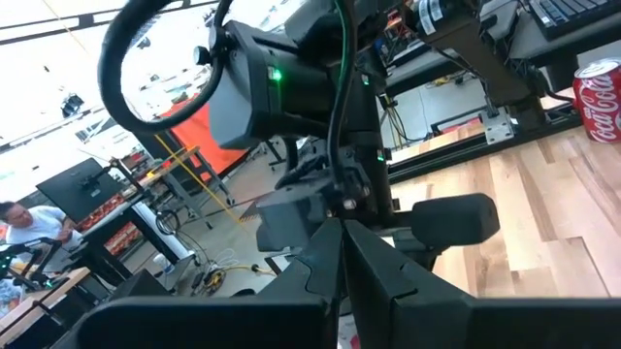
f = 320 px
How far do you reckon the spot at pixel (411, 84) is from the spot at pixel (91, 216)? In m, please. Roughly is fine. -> They're about 2.82 metres apart.
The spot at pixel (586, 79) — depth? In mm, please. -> Its depth is about 472 millimetres.
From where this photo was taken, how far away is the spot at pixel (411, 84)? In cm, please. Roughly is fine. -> Its depth is about 108 centimetres.
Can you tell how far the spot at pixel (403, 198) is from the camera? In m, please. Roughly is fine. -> Depth: 0.71 metres.
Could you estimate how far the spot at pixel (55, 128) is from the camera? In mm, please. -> 4253 millimetres.
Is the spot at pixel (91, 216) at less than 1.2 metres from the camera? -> No
